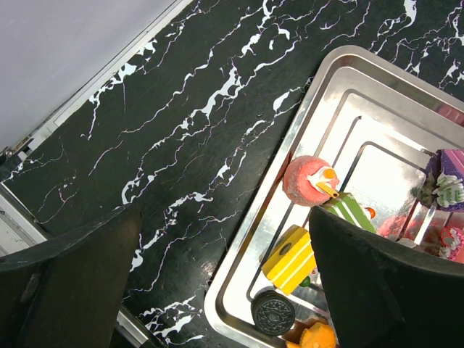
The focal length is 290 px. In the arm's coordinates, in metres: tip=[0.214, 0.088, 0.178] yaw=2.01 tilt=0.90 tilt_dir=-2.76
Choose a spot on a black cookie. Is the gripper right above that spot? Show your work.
Black cookie: at (272, 311)
Going straight down, the gripper lands at: (216, 197)
Gap right in the image ≈ 0.060 m
Gap up in the image ≈ -0.119 m
Image right, in the arm's axes = (cos(yaw), sin(yaw)) = (cos(2.01), sin(2.01)) = (-0.425, 0.905)
Image up, in the arm's axes = (-sin(yaw), cos(yaw)) = (-0.905, -0.425)
Move = gap right × image right + gap up × image up = 0.060 × (-0.425, 0.905) + (-0.119) × (-0.905, -0.425) = (0.082, 0.105) m
Goal = tip + move = (0.214, 0.088) + (0.082, 0.105) = (0.296, 0.193) m
Length of the move = √(0.082² + 0.105²) = 0.133 m
Lined up (within 0.02 m)? 0.133 ≥ 0.02, so no
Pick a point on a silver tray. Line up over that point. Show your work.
Silver tray: at (367, 117)
Going straight down, the gripper lands at: (216, 197)
Gap right in the image ≈ 0.172 m
Gap up in the image ≈ 0.091 m
Image right, in the arm's axes = (cos(yaw), sin(yaw)) = (cos(2.01), sin(2.01)) = (-0.425, 0.905)
Image up, in the arm's axes = (-sin(yaw), cos(yaw)) = (-0.905, -0.425)
Move = gap right × image right + gap up × image up = 0.172 × (-0.425, 0.905) + 0.091 × (-0.905, -0.425) = (-0.155, 0.117) m
Goal = tip + move = (0.214, 0.088) + (-0.155, 0.117) = (0.059, 0.205) m
Length of the move = √((-0.155)² + 0.117²) = 0.194 m
Lined up before the move (within 0.02 m)? 0.194 ≥ 0.02, so no
